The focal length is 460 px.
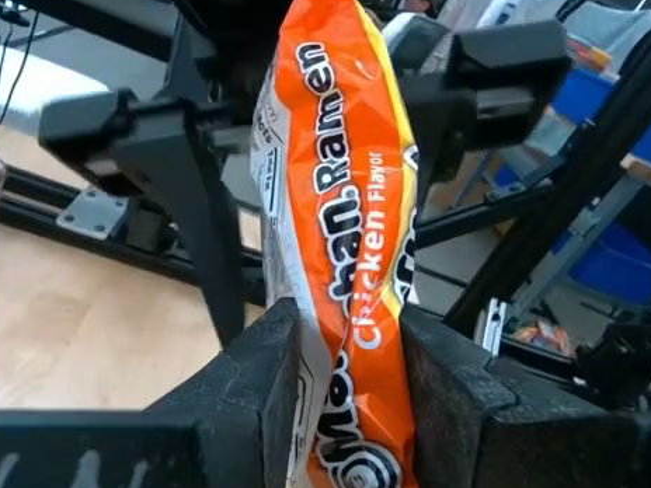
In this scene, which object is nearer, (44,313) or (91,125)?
(91,125)

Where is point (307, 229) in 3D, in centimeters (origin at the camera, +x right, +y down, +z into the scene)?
(-0.4, -0.3, 10.4)

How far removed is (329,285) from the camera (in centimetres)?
9.9

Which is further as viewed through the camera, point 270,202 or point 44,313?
point 44,313

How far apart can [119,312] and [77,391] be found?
0.089 m

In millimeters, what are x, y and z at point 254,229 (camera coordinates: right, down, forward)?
(-92, -19, 580)

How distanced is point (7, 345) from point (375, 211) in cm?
35.1

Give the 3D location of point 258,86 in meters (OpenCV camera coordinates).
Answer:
(-0.024, -0.056, 0.160)

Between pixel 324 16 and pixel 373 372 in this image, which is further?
pixel 324 16

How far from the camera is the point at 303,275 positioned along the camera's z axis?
0.333 ft

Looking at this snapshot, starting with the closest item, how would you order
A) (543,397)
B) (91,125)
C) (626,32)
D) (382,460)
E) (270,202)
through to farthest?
1. (543,397)
2. (382,460)
3. (270,202)
4. (91,125)
5. (626,32)

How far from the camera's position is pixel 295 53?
0.376 ft

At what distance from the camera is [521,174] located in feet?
8.379

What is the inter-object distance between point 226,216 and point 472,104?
93mm

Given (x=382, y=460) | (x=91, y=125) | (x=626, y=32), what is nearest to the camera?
(x=382, y=460)

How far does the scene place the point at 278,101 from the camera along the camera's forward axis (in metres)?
0.116

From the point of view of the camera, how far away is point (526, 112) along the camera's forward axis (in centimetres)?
16.4

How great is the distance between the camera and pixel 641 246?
2.223 metres

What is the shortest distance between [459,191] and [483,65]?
314.9 centimetres

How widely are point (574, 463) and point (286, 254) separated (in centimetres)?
7.2

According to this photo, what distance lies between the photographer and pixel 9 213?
0.420 meters

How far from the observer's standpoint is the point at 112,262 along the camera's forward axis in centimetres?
44.4
